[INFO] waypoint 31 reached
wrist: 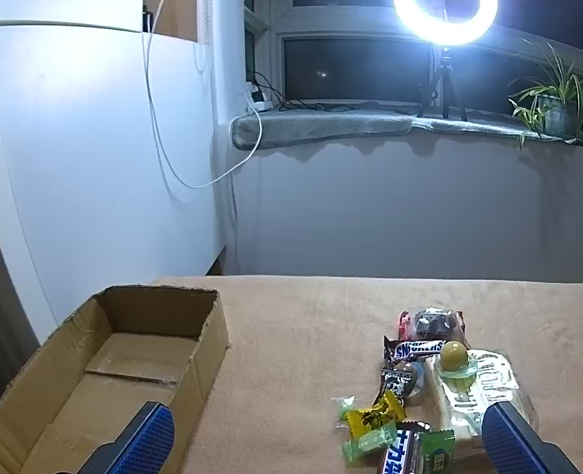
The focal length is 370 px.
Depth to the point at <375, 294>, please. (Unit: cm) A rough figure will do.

46 cm

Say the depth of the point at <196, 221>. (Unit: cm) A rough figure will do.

77 cm

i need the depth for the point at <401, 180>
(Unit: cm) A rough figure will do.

84 cm

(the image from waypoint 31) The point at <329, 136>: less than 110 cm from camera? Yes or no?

Yes

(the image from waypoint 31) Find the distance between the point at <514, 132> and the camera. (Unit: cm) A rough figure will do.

75 cm

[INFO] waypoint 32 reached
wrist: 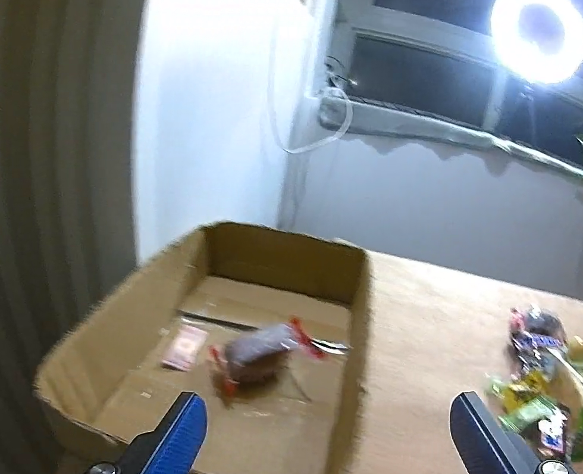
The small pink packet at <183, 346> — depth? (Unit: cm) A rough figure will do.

27 cm

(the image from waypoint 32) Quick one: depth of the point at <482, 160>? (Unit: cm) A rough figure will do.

78 cm

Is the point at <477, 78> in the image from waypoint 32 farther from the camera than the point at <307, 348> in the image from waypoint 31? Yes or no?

Yes

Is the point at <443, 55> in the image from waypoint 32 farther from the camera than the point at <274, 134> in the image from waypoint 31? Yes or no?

Yes

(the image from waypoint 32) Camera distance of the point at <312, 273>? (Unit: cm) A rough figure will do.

36 cm

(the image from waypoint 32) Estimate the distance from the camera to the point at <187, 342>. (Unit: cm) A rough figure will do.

28 cm

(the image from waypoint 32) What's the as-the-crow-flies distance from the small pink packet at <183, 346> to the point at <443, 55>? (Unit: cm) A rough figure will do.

158 cm

